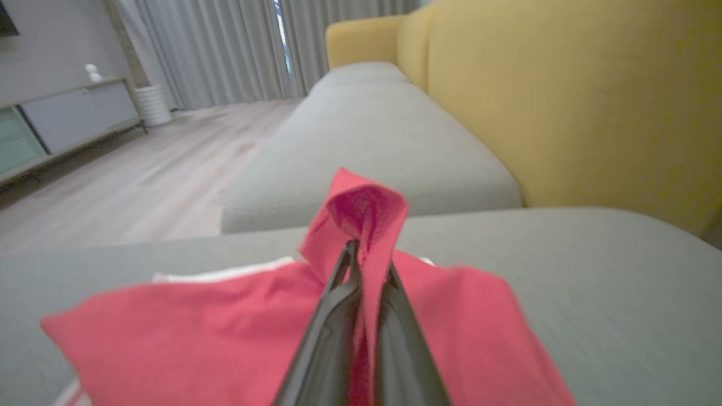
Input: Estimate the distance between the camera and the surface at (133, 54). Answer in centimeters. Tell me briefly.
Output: Roughly 252.6 centimetres from the viewpoint.
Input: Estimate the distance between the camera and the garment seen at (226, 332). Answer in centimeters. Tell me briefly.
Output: Roughly 17.0 centimetres from the viewpoint.
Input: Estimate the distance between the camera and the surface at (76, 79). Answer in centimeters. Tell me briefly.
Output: Roughly 214.5 centimetres from the viewpoint.
